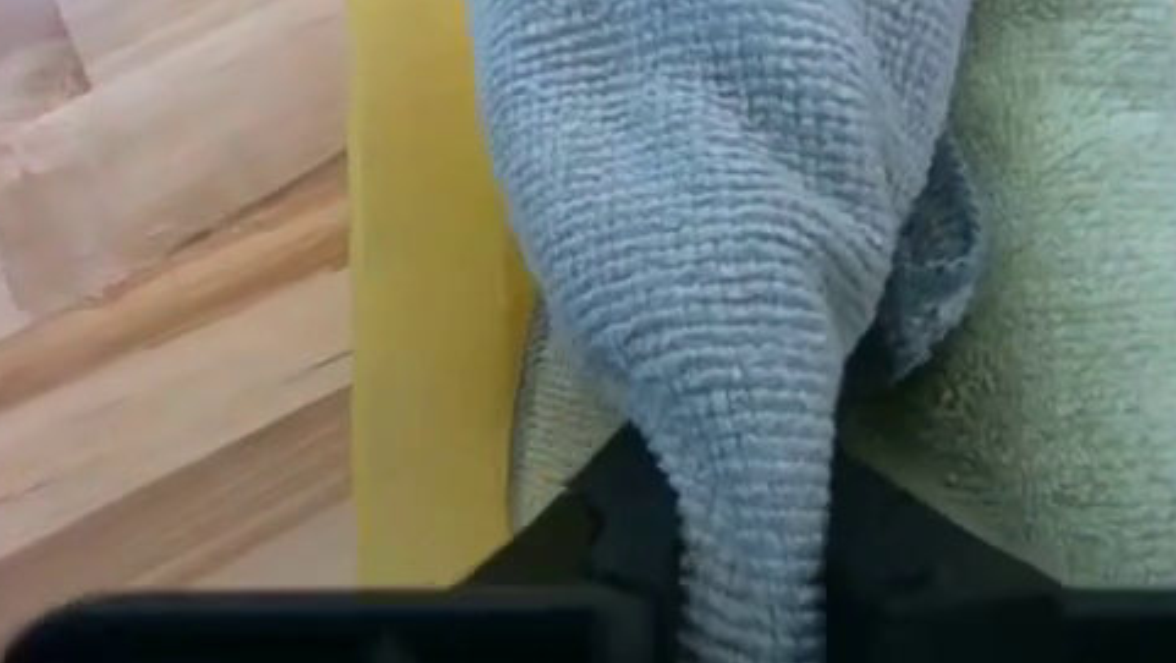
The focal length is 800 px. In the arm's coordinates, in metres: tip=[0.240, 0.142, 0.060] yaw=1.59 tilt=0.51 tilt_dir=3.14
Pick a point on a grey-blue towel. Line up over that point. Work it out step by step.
Grey-blue towel: at (717, 160)
Spot straight below the gripper: (682, 423)
Gap right in the picture ≈ -0.003 m
Gap up in the picture ≈ 0.025 m
Picture right, in the arm's axes = (cos(yaw), sin(yaw)) = (cos(1.59), sin(1.59)) = (-0.019, 1.000)
Picture up, in the arm's axes = (-sin(yaw), cos(yaw)) = (-1.000, -0.019)
Move = gap right × picture right + gap up × picture up = -0.003 × (-0.019, 1.000) + 0.025 × (-1.000, -0.019) = (-0.025, -0.003) m
Target = tip + move = (0.240, 0.142) + (-0.025, -0.003) = (0.215, 0.139) m
Length of the move = √((-0.025)² + (-0.003)²) = 0.025 m
Lined up before the move (within 0.02 m)? 0.025 ≥ 0.02, so no
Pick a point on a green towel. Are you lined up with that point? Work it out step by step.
Green towel: at (1096, 282)
Spot straight below the gripper: (682, 423)
Gap right in the picture ≈ 0.041 m
Gap up in the picture ≈ 0.015 m
Picture right, in the arm's axes = (cos(yaw), sin(yaw)) = (cos(1.59), sin(1.59)) = (-0.019, 1.000)
Picture up, in the arm's axes = (-sin(yaw), cos(yaw)) = (-1.000, -0.019)
Move = gap right × picture right + gap up × picture up = 0.041 × (-0.019, 1.000) + 0.015 × (-1.000, -0.019) = (-0.016, 0.041) m
Target = tip + move = (0.240, 0.142) + (-0.016, 0.041) = (0.224, 0.183) m
Length of the move = √((-0.016)² + 0.041²) = 0.044 m
Lined up (within 0.02 m)? 0.044 ≥ 0.02, so no
